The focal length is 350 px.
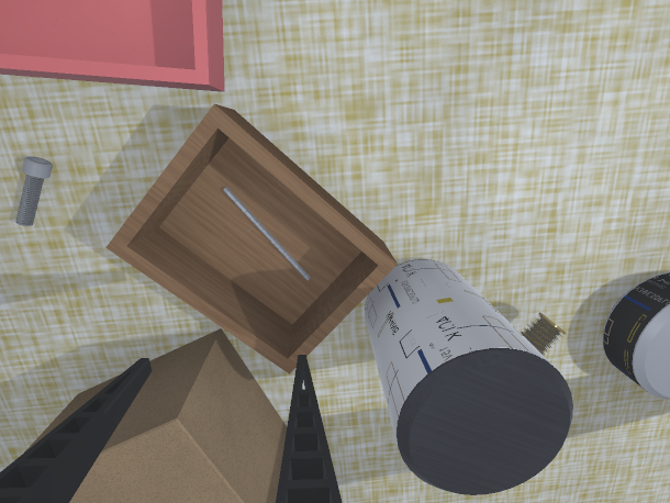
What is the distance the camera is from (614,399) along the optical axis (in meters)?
0.281

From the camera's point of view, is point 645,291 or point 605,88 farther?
point 645,291

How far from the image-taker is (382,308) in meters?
0.203

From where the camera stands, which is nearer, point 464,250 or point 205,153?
point 205,153

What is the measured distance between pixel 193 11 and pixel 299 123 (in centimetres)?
7.1

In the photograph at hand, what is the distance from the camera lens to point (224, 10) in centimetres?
18.5

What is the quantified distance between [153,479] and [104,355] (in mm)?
106

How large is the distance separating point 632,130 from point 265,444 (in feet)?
0.997

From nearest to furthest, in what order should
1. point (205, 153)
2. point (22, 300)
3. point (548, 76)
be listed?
point (205, 153) < point (548, 76) < point (22, 300)

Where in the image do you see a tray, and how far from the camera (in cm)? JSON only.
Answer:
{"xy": [236, 256], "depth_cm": 22.5}

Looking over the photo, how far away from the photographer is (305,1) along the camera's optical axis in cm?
18.6

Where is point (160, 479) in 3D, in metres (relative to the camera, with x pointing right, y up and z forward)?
(-0.086, -0.113, 0.177)

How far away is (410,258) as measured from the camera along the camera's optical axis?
0.235m

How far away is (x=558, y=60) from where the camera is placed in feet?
0.658

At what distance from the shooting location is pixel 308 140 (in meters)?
0.208

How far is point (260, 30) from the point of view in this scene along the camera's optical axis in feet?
0.620

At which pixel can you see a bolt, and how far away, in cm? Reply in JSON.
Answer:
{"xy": [32, 188], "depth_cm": 20.0}

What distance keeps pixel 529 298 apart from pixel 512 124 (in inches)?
4.72

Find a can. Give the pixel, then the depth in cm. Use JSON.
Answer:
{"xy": [462, 383], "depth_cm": 13.4}

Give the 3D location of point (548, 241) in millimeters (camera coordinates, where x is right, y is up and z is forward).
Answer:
(143, 7, 236)
